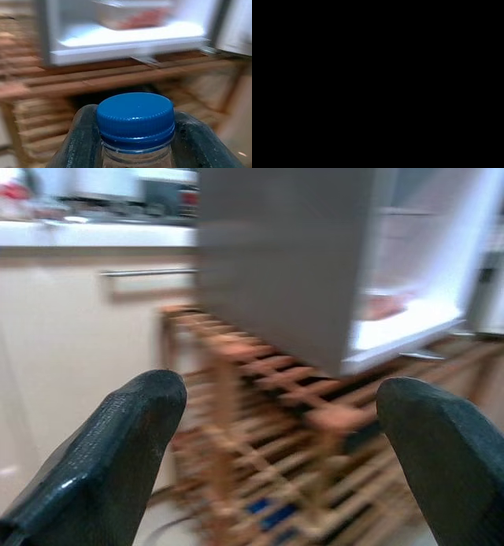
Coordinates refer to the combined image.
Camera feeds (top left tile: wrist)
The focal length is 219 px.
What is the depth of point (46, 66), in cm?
36.6
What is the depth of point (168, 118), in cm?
7.3
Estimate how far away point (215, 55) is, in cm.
51.2
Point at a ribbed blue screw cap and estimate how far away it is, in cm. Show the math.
Location: (136, 117)
Edge pixels: (97, 125), (174, 120)
Size in the image = sqrt((174 - 97)**2 + (125 - 120)**2) = 77 px
Actual size ~ 2.7 cm
Distance from the camera = focal length * actual size / size in the image = 219 * 2.7 / 77 = 7.7 cm
